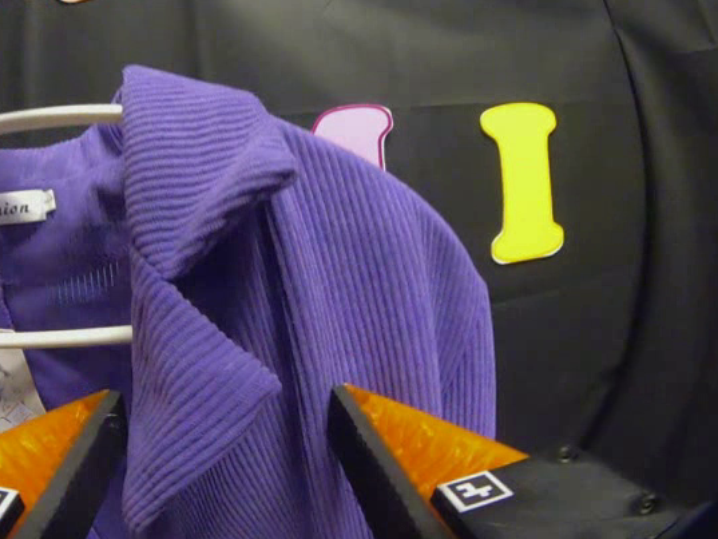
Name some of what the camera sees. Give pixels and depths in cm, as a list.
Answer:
- purple jacket (217,269): 12.6 cm

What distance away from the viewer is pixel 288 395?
0.454 ft

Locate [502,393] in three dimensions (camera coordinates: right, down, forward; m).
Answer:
(0.276, 0.259, 0.730)

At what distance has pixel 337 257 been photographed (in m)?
0.142

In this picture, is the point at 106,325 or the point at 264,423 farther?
the point at 106,325

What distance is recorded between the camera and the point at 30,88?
0.506m

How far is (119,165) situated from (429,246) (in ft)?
0.422

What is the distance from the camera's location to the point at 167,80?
12.5cm

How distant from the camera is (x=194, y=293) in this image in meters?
0.125

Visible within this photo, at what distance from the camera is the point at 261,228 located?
12.8 cm

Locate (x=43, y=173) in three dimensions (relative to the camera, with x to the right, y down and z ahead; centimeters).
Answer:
(-13.5, -4.4, 14.4)

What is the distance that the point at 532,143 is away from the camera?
2.115 feet

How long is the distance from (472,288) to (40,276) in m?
0.183

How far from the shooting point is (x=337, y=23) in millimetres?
576

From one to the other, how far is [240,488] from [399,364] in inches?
3.04

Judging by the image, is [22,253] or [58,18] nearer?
[22,253]

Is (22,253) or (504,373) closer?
(22,253)

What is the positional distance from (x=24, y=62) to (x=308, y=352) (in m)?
0.787
